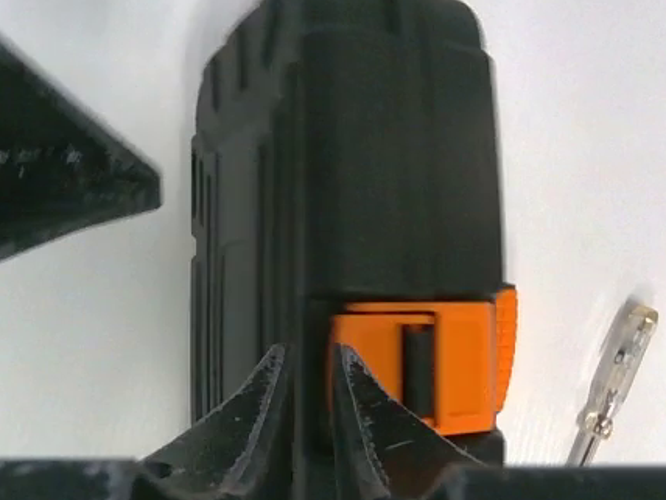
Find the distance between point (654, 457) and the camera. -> 34.0 cm
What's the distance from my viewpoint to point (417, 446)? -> 8.7 cm
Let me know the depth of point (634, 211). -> 35.1 cm
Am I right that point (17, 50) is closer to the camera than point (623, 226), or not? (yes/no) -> Yes
